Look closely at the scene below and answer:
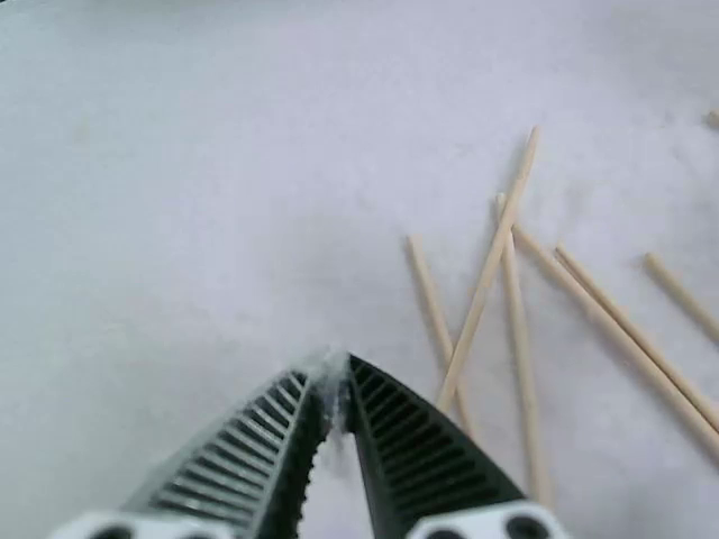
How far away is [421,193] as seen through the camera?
264mm

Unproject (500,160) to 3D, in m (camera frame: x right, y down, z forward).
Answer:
(0.072, -0.056, 0.260)

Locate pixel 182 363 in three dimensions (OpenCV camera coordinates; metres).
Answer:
(-0.091, 0.047, 0.259)

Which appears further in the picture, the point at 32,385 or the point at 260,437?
the point at 32,385

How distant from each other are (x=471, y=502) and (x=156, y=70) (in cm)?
36.1

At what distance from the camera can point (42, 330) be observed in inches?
11.35

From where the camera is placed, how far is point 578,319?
0.723ft

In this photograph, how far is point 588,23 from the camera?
28.0cm

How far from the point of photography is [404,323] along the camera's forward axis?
0.782 feet

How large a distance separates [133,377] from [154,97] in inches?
7.54

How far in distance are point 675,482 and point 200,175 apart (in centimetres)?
27.9

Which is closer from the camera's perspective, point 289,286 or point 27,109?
point 289,286

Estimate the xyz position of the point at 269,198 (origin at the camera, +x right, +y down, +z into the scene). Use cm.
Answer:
(-5.2, -4.1, 28.7)

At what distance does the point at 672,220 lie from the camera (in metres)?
0.227

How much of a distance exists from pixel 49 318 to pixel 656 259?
314mm

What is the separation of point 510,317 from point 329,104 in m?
0.165

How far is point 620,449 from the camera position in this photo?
19.8cm

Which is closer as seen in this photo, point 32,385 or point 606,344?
point 606,344

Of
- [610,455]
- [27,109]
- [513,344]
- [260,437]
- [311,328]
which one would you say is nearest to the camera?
[260,437]

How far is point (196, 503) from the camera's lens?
0.082 metres

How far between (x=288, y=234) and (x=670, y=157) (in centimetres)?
19.1

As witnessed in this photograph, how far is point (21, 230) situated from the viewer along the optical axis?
0.324m

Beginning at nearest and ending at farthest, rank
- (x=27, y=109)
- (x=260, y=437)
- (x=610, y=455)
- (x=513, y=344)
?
1. (x=260, y=437)
2. (x=610, y=455)
3. (x=513, y=344)
4. (x=27, y=109)
